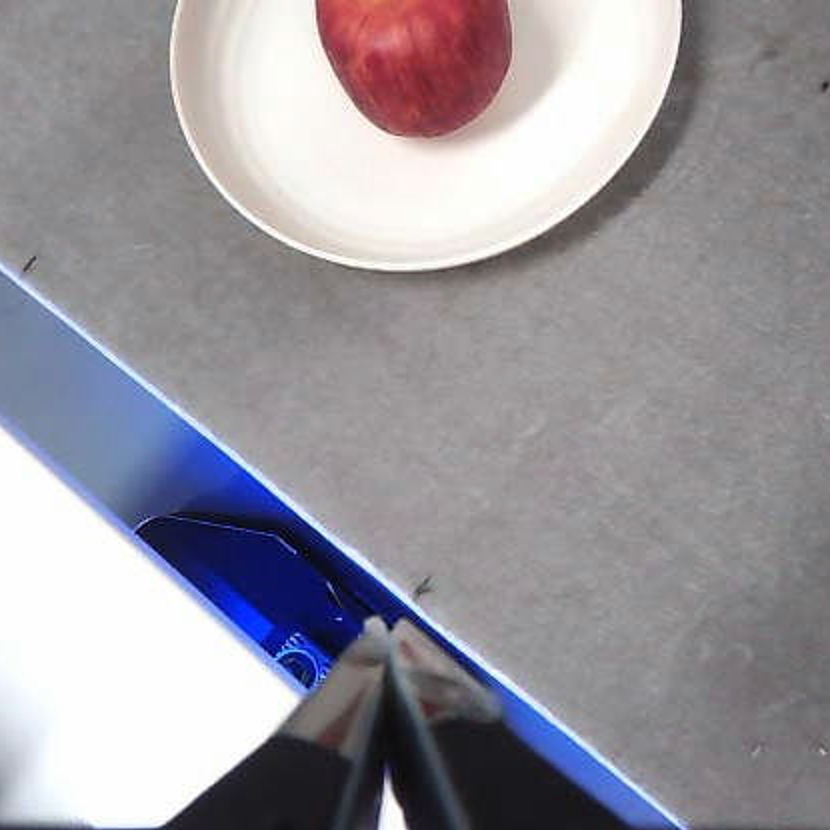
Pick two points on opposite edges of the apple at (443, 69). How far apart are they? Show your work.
Physical span ≈ 6.4 cm
Edge pixels: (335, 69), (507, 69)
Span in pixels = 507 - 335 = 172 px
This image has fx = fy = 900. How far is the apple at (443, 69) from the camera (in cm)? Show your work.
Distance = focal length * physical span / span in pixels = 900 * 6.4 / 172 = 33.5 cm
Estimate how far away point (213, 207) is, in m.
0.379
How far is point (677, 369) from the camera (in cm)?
33.7
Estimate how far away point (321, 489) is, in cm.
34.9
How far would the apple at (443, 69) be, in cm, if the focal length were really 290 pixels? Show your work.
Distance = focal length * physical span / span in pixels = 290 * 6.4 / 172 = 10.8 cm
